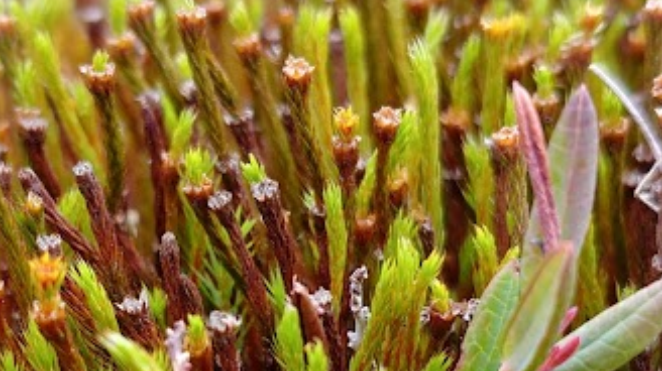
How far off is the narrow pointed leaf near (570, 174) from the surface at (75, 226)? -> 4.5 cm
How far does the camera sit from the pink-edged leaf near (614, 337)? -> 11.7 cm
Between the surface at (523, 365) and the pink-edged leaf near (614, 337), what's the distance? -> 0.9 cm
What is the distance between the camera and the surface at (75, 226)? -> 13.5 cm
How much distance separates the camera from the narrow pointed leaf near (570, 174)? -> 12.0 cm
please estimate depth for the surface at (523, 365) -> 11.5 cm
